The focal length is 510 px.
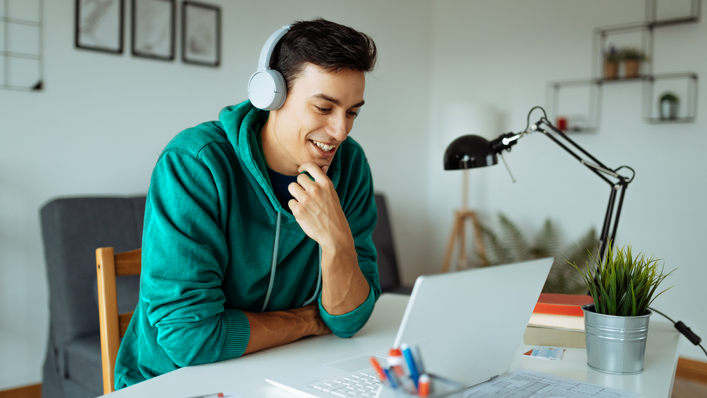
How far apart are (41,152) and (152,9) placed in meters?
0.89

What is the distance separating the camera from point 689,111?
2967 mm

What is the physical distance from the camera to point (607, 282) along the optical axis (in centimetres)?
93

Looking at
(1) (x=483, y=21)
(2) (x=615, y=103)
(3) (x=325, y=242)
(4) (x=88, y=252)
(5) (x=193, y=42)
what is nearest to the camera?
(3) (x=325, y=242)

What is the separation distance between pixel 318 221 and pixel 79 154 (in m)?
1.85

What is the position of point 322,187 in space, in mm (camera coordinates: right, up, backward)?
(-63, 24, -1056)

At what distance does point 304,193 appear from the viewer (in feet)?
3.41

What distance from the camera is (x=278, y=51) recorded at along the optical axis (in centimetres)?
108

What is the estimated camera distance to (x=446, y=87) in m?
4.13

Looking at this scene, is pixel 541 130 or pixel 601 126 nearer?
pixel 541 130

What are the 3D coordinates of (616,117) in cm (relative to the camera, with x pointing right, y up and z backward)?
(166, 52, -326)

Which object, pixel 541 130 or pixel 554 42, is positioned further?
pixel 554 42

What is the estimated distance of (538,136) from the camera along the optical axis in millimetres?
3592

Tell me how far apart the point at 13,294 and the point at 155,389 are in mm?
1885

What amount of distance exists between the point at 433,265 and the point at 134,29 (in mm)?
2788

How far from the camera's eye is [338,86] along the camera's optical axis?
1.02 meters

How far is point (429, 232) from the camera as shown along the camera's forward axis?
167 inches

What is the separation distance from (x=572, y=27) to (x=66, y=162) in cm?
313

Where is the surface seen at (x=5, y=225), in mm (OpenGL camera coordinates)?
(-1515, -116, -2242)

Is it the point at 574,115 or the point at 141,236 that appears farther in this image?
the point at 574,115

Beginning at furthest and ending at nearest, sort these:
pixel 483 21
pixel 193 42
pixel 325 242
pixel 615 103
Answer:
pixel 483 21
pixel 615 103
pixel 193 42
pixel 325 242

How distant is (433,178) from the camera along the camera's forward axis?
4207mm

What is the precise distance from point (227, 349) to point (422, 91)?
3.48m
